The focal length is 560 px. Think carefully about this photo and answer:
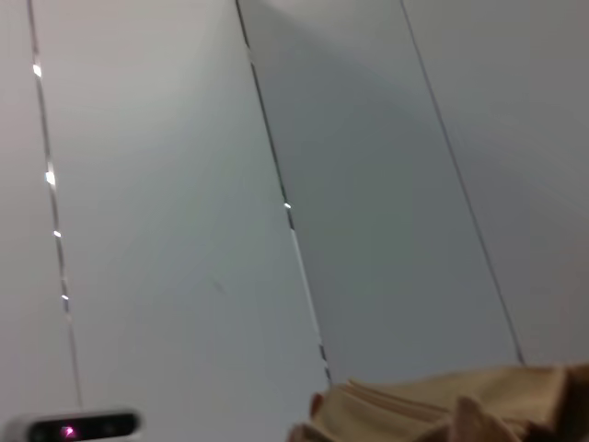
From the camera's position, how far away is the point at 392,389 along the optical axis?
14.30 inches

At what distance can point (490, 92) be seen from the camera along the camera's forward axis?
0.657 m

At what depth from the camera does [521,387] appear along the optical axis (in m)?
0.294

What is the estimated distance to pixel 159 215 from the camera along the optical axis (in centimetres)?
93.7

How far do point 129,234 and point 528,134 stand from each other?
612mm

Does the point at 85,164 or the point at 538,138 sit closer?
the point at 538,138

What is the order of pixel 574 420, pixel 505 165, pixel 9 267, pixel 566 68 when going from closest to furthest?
1. pixel 574 420
2. pixel 566 68
3. pixel 505 165
4. pixel 9 267

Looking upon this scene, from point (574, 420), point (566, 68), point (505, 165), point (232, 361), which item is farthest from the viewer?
point (232, 361)

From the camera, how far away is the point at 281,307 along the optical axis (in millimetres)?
976

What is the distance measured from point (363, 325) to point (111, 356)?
1.262ft

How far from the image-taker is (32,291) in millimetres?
817

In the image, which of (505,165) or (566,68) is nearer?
(566,68)

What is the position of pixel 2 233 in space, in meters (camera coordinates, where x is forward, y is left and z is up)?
(0.825, 0.437, -0.016)

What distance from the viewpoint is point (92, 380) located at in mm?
812

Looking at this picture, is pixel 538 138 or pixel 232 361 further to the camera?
pixel 232 361

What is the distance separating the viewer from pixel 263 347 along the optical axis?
939 millimetres

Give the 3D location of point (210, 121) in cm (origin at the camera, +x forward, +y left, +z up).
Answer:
(103.9, 16.8, 18.9)

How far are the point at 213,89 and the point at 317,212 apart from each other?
324mm

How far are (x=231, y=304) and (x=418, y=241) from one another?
34.5 cm

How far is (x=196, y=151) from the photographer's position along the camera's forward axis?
1.006 m

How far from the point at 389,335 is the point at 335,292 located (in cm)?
13.8

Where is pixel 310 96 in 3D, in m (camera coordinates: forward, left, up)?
(0.957, -0.017, 0.216)

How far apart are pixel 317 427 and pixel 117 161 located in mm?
688
